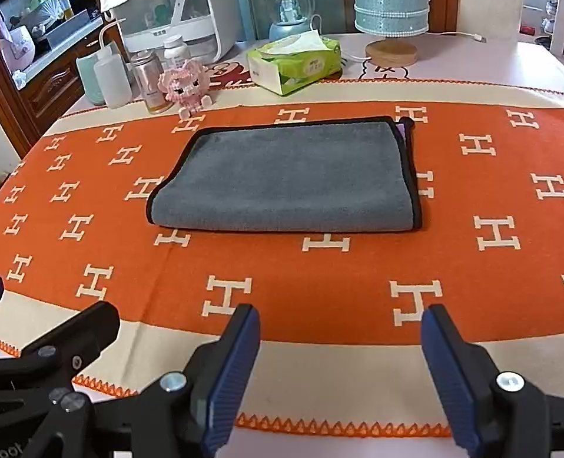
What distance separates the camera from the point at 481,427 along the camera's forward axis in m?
0.064

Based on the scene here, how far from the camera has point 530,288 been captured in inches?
10.72

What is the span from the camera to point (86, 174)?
532 mm

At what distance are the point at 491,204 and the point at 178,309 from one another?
345 mm

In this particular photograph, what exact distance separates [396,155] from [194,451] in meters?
0.391

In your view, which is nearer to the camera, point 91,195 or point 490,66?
point 91,195

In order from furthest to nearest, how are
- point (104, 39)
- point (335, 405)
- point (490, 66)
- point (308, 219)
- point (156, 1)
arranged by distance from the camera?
point (156, 1) → point (104, 39) → point (490, 66) → point (308, 219) → point (335, 405)

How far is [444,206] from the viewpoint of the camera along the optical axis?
35.7 cm

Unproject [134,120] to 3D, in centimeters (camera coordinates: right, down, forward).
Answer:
(-28.4, -19.9, 62.0)

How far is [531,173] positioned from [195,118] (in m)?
0.510

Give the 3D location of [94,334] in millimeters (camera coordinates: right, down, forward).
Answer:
(-76, 42, 126)

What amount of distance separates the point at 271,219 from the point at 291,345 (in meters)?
0.131

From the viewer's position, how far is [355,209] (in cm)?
34.8

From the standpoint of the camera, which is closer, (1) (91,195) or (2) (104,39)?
(1) (91,195)

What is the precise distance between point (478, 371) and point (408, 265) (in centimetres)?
24.9

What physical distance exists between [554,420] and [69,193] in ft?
2.025

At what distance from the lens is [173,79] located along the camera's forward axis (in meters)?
0.537

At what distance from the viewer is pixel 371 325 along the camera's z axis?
0.950 feet

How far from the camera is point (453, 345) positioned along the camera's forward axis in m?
0.092

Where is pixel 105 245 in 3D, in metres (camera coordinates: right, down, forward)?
(-0.224, 0.021, 0.417)

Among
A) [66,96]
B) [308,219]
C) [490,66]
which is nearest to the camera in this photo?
[308,219]

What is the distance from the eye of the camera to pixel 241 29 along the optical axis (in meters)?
0.766

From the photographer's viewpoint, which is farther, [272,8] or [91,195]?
[272,8]
